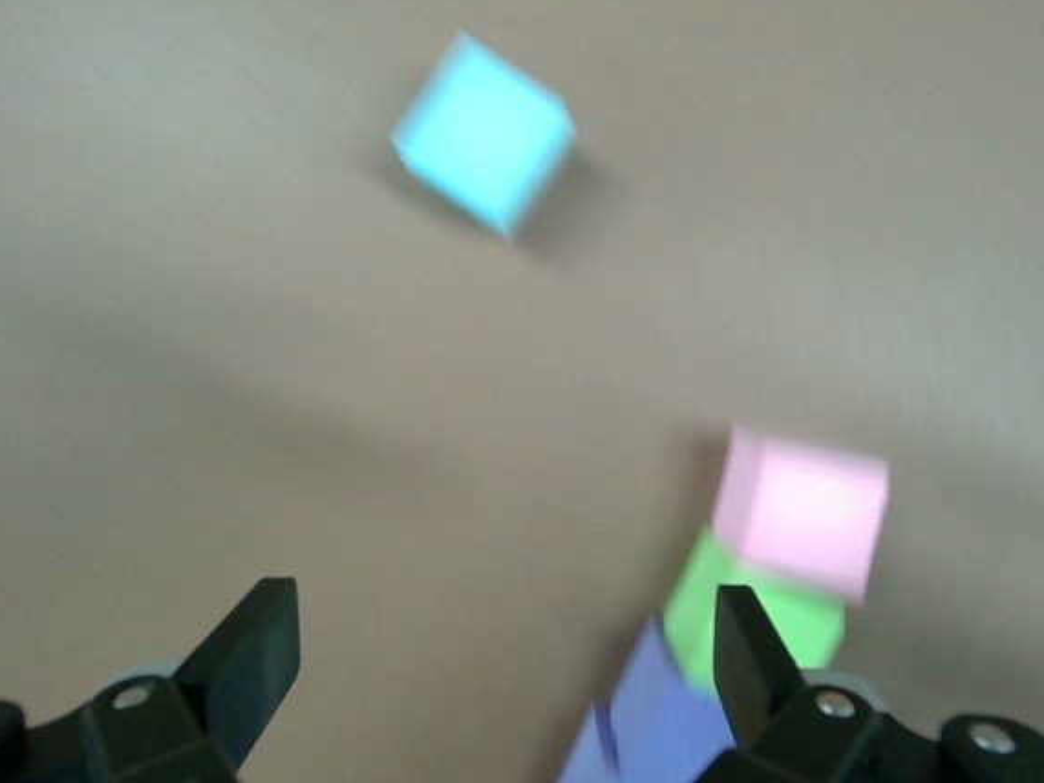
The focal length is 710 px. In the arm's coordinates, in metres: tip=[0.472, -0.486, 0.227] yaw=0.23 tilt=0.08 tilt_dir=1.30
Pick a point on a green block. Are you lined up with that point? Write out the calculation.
Green block: at (809, 617)
Where the gripper would land: (519, 454)
Gap right in the image ≈ 0.143 m
Gap up in the image ≈ -0.075 m
Image right, in the arm's axes = (cos(yaw), sin(yaw)) = (cos(0.23), sin(0.23)) = (0.974, 0.228)
Image up, in the arm's axes = (-sin(yaw), cos(yaw)) = (-0.228, 0.974)
Move = gap right · image right + gap up · image up = 0.143 · (0.974, 0.228) + (-0.075) · (-0.228, 0.974) = (0.156, -0.040) m
New position = tip + move = (0.472, -0.486) + (0.156, -0.040) = (0.628, -0.526) m
Length of the move = √(0.156² + (-0.040)²) = 0.161 m
Lined up (within 0.02 m)? 0.161 ≥ 0.02, so no
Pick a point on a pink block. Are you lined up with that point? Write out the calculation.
Pink block: at (799, 507)
Where the gripper would land: (519, 454)
Gap right in the image ≈ 0.136 m
Gap up in the image ≈ -0.020 m
Image right, in the arm's axes = (cos(yaw), sin(yaw)) = (cos(0.23), sin(0.23)) = (0.974, 0.228)
Image up, in the arm's axes = (-sin(yaw), cos(yaw)) = (-0.228, 0.974)
Move = gap right · image right + gap up · image up = 0.136 · (0.974, 0.228) + (-0.020) · (-0.228, 0.974) = (0.137, 0.012) m
New position = tip + move = (0.472, -0.486) + (0.137, 0.012) = (0.609, -0.474) m
Length of the move = √(0.137² + 0.012²) = 0.138 m
Lined up (within 0.02 m)? 0.138 ≥ 0.02, so no
